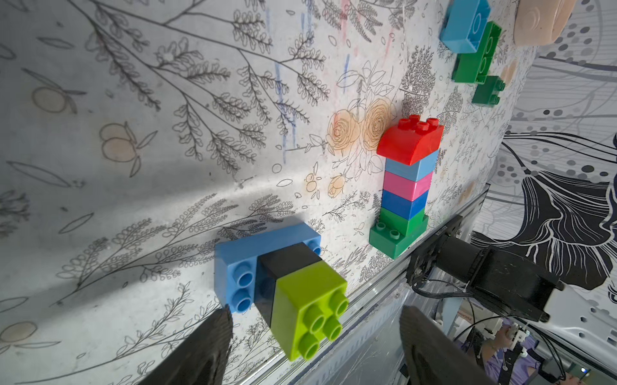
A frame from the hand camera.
Along the tool axis, the light blue brick located at (x=468, y=12) sits beyond the tool tip by 15 cm.
With respect to the gripper tips, the lateral displacement of the light blue brick located at (x=468, y=12) is 12 cm right.
The image puts the green brick located at (x=309, y=306) at a depth of 10 cm.
